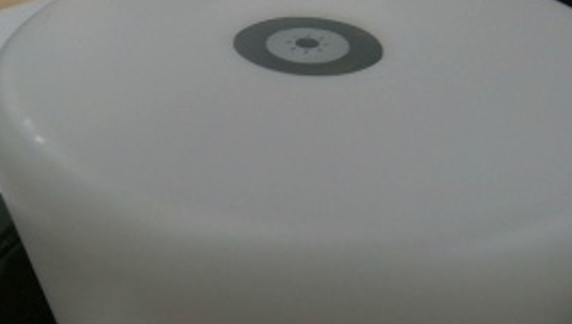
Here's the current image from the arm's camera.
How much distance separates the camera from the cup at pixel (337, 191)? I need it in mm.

Roughly 49 mm

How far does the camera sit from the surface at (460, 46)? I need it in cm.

Roughly 7.2 cm

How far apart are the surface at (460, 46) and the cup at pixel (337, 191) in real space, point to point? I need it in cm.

Roughly 3.6 cm

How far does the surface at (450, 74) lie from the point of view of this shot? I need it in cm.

Roughly 6.6 cm

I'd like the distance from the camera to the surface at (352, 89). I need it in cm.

Roughly 6.2 cm

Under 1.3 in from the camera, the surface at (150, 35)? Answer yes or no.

No

